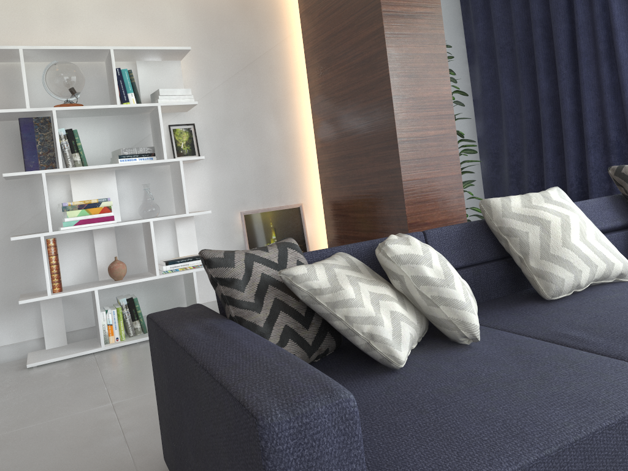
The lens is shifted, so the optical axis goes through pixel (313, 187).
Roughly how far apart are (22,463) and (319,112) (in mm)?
2809

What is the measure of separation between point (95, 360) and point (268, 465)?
8.47 ft

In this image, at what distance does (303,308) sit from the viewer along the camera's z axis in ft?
5.18

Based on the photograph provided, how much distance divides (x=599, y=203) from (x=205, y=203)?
97.3 inches

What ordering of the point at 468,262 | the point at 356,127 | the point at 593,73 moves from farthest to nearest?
1. the point at 593,73
2. the point at 356,127
3. the point at 468,262

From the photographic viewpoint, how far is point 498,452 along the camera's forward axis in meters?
1.00

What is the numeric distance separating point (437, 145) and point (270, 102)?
1.39 m

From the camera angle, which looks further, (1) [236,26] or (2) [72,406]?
(1) [236,26]

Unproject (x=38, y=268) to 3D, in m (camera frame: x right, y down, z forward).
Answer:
(-1.70, 0.50, 3.34)

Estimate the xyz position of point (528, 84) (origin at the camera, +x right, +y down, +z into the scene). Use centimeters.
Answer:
(170, -81, 429)

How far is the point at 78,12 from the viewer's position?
3517 millimetres

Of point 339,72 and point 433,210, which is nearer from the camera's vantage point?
point 433,210

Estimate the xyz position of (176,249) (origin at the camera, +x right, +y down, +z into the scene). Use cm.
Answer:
(-95, 43, 373)

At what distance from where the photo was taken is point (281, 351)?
1.11m

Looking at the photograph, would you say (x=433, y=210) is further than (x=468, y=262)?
Yes

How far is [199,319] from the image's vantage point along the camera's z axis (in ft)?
4.80

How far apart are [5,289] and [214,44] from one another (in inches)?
83.1

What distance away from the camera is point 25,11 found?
3382 mm

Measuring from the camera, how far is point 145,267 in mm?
3631

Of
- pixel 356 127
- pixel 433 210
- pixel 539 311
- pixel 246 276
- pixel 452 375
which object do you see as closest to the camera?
pixel 452 375

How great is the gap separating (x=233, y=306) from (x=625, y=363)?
3.30 feet

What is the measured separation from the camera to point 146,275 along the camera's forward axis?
3438 millimetres

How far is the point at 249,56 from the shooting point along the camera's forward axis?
4.04m
